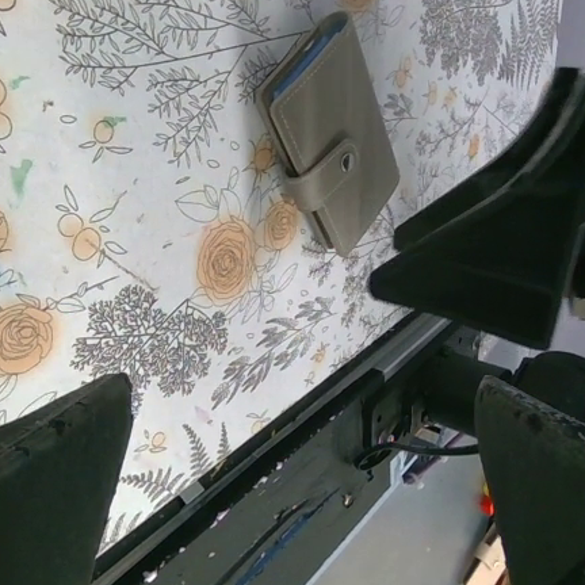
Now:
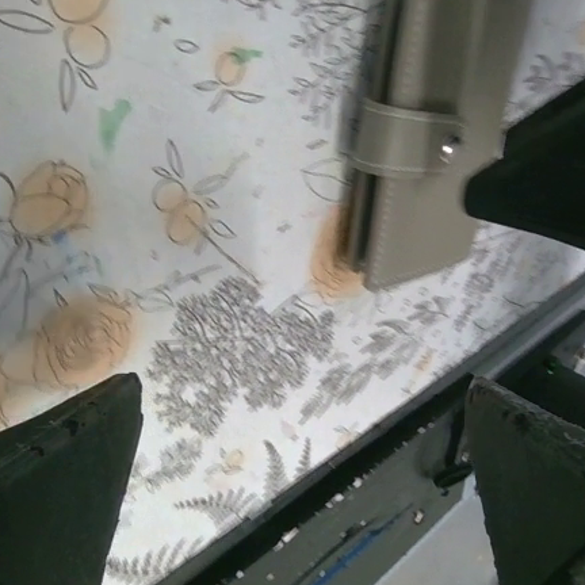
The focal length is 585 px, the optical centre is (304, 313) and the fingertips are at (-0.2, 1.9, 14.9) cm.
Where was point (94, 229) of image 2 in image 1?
[16, 252]
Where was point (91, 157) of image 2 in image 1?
[8, 201]
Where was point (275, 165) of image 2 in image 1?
[151, 198]
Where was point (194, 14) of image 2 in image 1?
[70, 97]
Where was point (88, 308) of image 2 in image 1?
[18, 312]
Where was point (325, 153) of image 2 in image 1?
[191, 186]
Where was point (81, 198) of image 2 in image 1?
[4, 230]
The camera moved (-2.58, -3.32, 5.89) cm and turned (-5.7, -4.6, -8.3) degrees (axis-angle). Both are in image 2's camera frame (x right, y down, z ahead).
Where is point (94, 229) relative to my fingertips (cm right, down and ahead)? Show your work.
In image 1: (16, 252)
Lens distortion: small
Corrected for the turn = (16, 252) rotated by (5.7, 4.6, 8.3) degrees = (83, 158)
Disparity in y = 158 - 229 = -71 px
Pixels from centre = 158 - 313 = -155 px
Depth = (focal length * move down - pixels from centre * move ahead) / disparity = (585 * (-3.32) - (-155) * 5.89) / (-71) = (-1942.2 - (-912.95)) / (-71) = -1029.25 / (-71) = 14.5 cm
Right of the camera = (x - centre x) * depth / focal length = (94 - 304) * 14.5 / 585 = -5.2 cm
Down from the camera = (y - centre y) * depth / focal length = (229 - 313) * 14.5 / 585 = -2.1 cm
Offset = (right, down, depth) - fingertips = (-5.2, -2.1, 14.5) - (-0.2, 1.9, 14.9) = (-5.0, -4.0, -0.4) cm
If I closed now, would that point be between the fingertips? no
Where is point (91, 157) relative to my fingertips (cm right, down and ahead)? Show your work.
In image 1: (8, 201)
Lens distortion: small
Corrected for the turn = (8, 201) rotated by (5.7, 4.6, 8.3) degrees = (81, 106)
Disparity in y = 106 - 157 = -51 px
Pixels from centre = 106 - 313 = -207 px
Depth = (focal length * move down - pixels from centre * move ahead) / disparity = (585 * (-3.32) - (-207) * 5.89) / (-51) = (-1942.2 - (-1219.23)) / (-51) = -722.97 / (-51) = 14.2 cm
Right of the camera = (x - centre x) * depth / focal length = (91 - 304) * 14.2 / 585 = -5.2 cm
Down from the camera = (y - centre y) * depth / focal length = (157 - 313) * 14.2 / 585 = -3.8 cm
Offset = (right, down, depth) - fingertips = (-5.2, -3.8, 14.2) - (-0.2, 1.9, 14.9) = (-5.0, -5.7, -0.7) cm
If I closed now, would that point be between the fingertips? no
